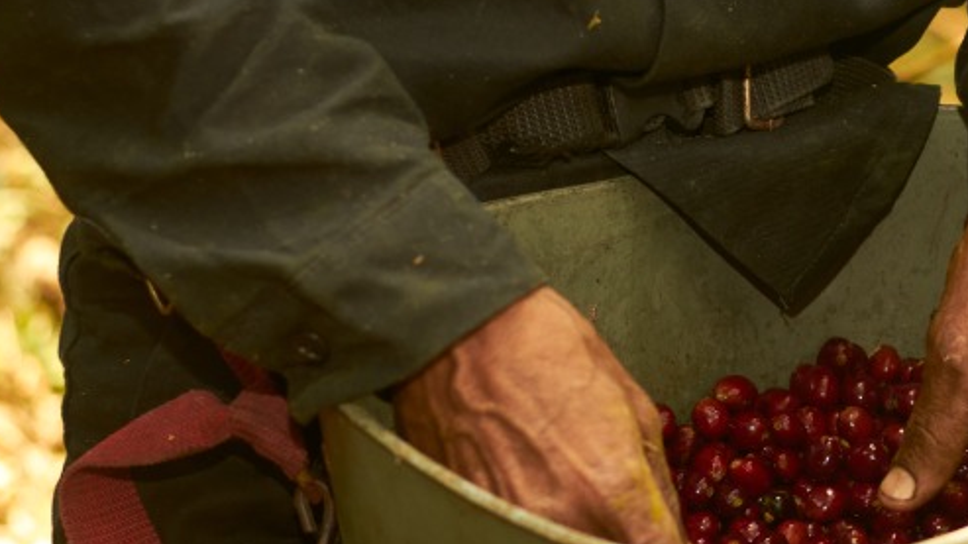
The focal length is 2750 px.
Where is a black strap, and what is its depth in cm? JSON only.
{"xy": [635, 112], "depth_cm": 121.7}
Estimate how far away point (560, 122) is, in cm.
120.0
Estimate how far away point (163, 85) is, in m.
1.046
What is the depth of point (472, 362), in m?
1.045
